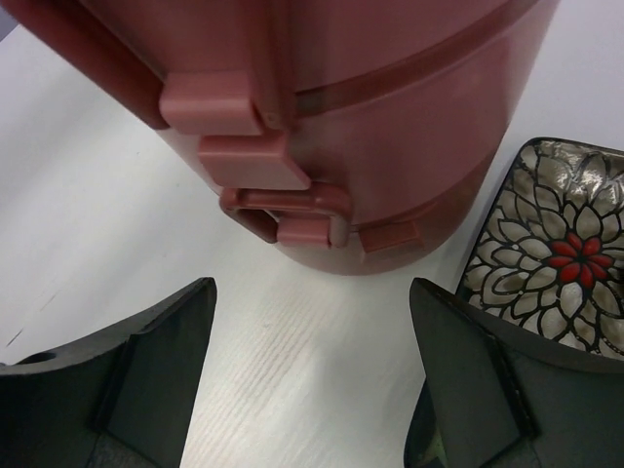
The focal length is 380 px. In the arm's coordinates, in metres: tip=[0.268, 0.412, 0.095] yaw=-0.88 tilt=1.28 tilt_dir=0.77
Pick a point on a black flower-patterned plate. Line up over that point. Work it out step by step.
Black flower-patterned plate: pixel (544, 263)
Spot straight below the gripper: (345, 323)
Error right in the picture ≈ 0.108 m
Error up in the picture ≈ 0.024 m
Picture right, in the arm's axes = (cos(yaw), sin(yaw)) = (cos(-0.88), sin(-0.88)) = (0.637, -0.771)
Picture up, in the arm's axes = (-sin(yaw), cos(yaw)) = (0.771, 0.637)
Move = error right * picture right + error up * picture up = 0.108 * (0.637, -0.771) + 0.024 * (0.771, 0.637) = (0.087, -0.068) m
Goal = tip + move = (0.268, 0.412) + (0.087, -0.068) = (0.355, 0.344) m
Length of the move = sqrt(0.087^2 + (-0.068)^2) = 0.110 m
Lined up to begin with (within 0.02 m)? 0.110 >= 0.02, so no
